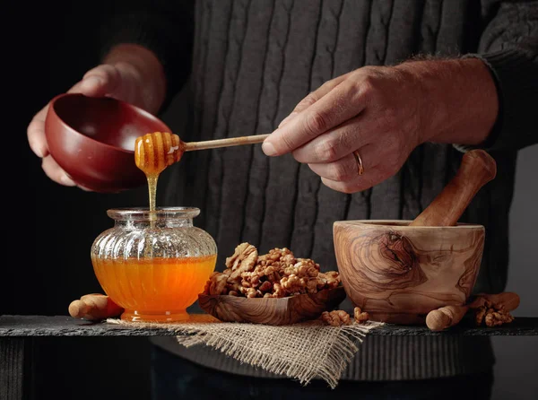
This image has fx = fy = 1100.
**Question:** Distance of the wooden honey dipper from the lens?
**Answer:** 973 mm

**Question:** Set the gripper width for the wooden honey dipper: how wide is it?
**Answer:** 24 mm

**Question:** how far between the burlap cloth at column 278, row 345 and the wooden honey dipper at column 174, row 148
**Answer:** 205 mm

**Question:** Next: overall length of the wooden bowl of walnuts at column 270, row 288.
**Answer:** 123 mm

